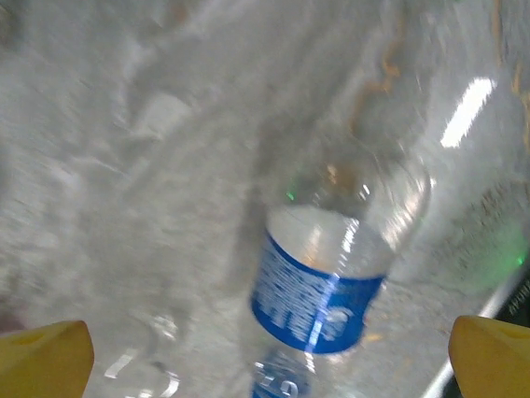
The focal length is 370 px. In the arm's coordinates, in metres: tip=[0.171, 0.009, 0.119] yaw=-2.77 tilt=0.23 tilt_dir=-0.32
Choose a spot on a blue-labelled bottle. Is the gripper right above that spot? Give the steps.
Blue-labelled bottle: at (351, 207)
Where the gripper would land: (296, 244)
Error right in the picture ≈ 0.023 m
Error up in the picture ≈ 0.001 m
Picture right, in the arm's axes = (cos(yaw), sin(yaw)) = (cos(-2.77), sin(-2.77)) = (-0.932, -0.363)
Picture up, in the arm's axes = (-sin(yaw), cos(yaw)) = (0.363, -0.932)
Move = error right × picture right + error up × picture up = 0.023 × (-0.932, -0.363) + 0.001 × (0.363, -0.932) = (-0.021, -0.009) m
Target = tip + move = (0.171, 0.009) + (-0.021, -0.009) = (0.150, 0.000) m
Distance to move = √((-0.021)² + (-0.009)²) = 0.023 m
Lined up (within 0.02 m)? 0.023 ≥ 0.02, so no
